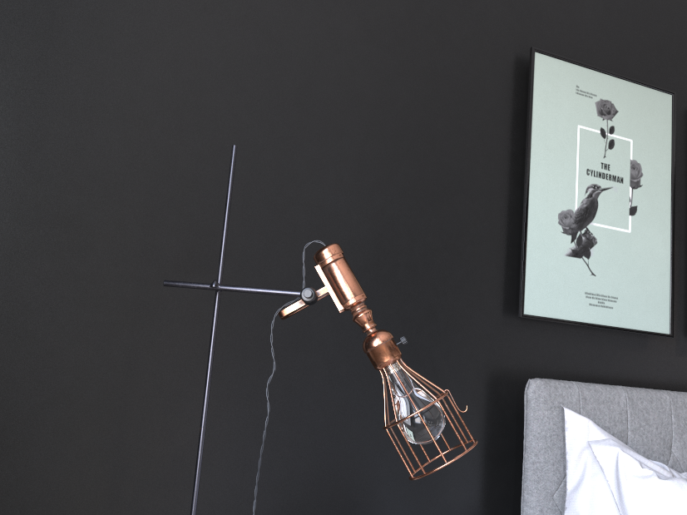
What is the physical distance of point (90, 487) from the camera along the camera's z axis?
211cm

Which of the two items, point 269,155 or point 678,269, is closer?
point 269,155

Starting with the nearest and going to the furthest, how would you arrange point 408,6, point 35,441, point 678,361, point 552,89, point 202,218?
point 35,441 < point 202,218 < point 408,6 < point 552,89 < point 678,361

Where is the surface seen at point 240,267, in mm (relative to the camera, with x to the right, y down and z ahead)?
(-332, 32, 2377)

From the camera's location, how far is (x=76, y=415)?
6.95ft

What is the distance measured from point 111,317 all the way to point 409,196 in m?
1.12

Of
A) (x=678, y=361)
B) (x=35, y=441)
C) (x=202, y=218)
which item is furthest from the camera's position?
(x=678, y=361)

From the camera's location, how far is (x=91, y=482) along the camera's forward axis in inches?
83.4

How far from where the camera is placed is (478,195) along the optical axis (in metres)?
2.81

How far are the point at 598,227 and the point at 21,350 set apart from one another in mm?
2176

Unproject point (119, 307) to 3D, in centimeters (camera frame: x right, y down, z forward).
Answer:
(-67, 15, 220)

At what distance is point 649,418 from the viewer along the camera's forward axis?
9.31 ft

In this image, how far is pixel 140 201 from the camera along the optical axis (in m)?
2.26

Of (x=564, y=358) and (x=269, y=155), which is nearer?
(x=269, y=155)

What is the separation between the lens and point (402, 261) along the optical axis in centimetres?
264

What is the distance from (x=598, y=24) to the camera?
318 centimetres

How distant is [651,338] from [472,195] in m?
1.03

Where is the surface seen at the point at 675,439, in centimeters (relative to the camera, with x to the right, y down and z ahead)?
(128, 70, 288)

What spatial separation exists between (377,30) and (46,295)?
148 cm

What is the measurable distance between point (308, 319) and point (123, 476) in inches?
29.4

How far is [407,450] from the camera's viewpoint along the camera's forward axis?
8.42ft

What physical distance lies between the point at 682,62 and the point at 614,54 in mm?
416

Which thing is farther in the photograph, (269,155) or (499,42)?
(499,42)
